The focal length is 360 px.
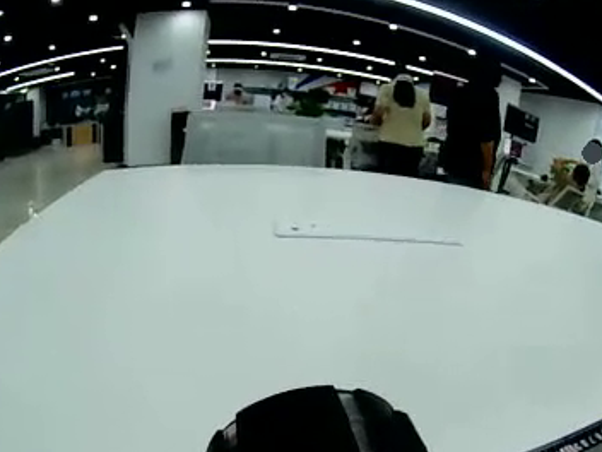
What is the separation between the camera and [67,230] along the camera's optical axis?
0.484m

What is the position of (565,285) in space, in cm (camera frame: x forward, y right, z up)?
(42.7, 38.4, -6.7)

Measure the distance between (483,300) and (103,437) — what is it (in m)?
0.376

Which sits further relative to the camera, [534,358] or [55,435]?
[534,358]

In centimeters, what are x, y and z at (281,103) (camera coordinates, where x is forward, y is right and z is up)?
(556.0, -34.3, 195.1)

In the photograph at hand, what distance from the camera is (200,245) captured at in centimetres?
43.9

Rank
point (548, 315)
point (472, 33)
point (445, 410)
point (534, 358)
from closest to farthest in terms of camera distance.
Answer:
point (445, 410), point (534, 358), point (548, 315), point (472, 33)

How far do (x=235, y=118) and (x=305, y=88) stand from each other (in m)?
4.731

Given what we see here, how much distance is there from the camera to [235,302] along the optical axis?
1.050 ft

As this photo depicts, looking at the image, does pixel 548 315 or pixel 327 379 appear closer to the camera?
pixel 327 379

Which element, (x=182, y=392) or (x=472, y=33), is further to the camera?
(x=472, y=33)

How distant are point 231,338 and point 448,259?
319 millimetres

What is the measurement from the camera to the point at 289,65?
562.2 centimetres

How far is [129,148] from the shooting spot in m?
4.990

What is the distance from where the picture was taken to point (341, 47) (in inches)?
221.21

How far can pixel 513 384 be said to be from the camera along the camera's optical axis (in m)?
0.228

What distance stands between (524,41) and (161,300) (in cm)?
550.0

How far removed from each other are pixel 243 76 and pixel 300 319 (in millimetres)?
5986

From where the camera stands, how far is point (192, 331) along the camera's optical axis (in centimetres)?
27.4

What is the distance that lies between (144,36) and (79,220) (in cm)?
543.3

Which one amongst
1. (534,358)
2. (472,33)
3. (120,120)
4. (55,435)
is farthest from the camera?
(120,120)

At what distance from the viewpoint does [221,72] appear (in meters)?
5.555

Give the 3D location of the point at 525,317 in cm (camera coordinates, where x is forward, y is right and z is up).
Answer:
(32.8, 24.1, -8.9)
